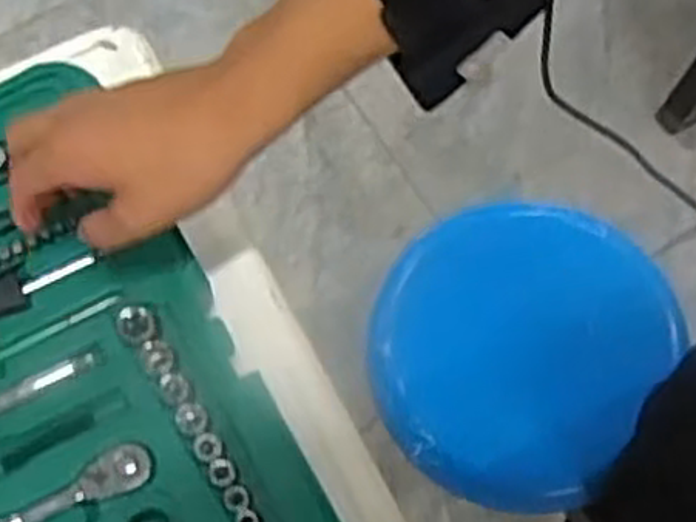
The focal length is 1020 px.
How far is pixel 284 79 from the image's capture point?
16.66 inches

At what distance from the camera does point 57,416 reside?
50.7 centimetres

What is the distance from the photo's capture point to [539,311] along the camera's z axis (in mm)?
933

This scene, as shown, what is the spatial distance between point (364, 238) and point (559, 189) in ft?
0.894

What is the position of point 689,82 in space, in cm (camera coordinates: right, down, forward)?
(46.1, -23.6, 148.4)

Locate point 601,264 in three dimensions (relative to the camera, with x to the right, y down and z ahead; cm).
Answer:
(22.6, 0.7, 95.3)

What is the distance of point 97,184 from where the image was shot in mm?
460

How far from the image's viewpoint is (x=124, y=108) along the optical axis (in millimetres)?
453

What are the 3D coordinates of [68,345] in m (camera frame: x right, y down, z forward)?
(-0.144, 0.044, 0.515)

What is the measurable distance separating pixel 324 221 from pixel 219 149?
37.22 inches

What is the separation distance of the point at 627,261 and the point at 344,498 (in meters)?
0.509

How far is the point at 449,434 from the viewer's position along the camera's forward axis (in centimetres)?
88.7

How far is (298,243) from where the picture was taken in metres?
1.375

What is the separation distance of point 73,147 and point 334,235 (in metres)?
0.940

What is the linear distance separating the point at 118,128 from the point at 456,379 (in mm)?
526

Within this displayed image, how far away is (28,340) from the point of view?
1.691 feet

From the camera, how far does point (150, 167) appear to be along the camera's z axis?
0.446 m

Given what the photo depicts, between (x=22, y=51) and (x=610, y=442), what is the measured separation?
1090mm
